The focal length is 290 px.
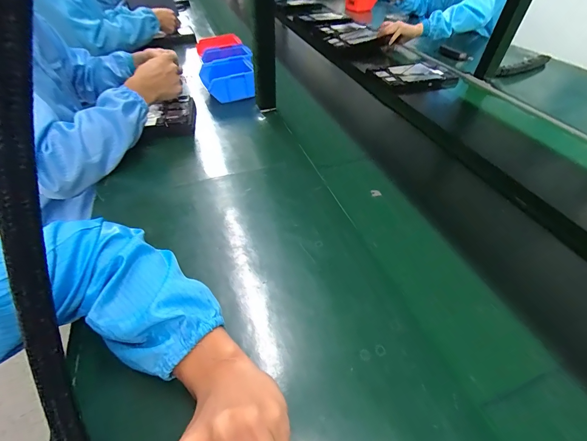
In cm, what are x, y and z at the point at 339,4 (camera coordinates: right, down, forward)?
(27.9, -131.4, 177.5)

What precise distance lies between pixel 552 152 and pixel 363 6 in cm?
119.2

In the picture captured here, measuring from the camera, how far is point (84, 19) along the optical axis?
0.84 m

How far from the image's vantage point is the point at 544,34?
143.6 cm

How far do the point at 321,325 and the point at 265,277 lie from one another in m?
0.10

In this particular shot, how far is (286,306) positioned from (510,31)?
3.054 feet

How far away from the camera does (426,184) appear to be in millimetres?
1141

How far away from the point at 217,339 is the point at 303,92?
69.8 centimetres

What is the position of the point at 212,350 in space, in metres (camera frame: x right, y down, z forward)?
(-0.079, 0.126, 0.284)

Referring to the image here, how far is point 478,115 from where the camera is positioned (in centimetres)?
96.4

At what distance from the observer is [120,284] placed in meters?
0.31

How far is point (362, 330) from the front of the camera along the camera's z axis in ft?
1.13

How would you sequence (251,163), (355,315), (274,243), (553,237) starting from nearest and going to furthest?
(355,315), (274,243), (251,163), (553,237)

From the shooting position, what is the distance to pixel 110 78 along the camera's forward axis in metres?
0.78

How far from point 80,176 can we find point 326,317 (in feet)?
1.59

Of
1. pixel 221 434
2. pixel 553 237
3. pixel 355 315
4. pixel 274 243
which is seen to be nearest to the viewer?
pixel 221 434

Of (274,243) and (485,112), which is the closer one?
(274,243)

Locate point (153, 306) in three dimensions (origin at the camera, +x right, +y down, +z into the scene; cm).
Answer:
(-13.8, 8.5, 28.6)

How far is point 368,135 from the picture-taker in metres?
1.52

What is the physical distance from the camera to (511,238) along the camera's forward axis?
3.069 feet

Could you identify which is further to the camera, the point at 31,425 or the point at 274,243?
the point at 31,425

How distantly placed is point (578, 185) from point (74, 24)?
4.818 feet

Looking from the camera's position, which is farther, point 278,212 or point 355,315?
point 278,212
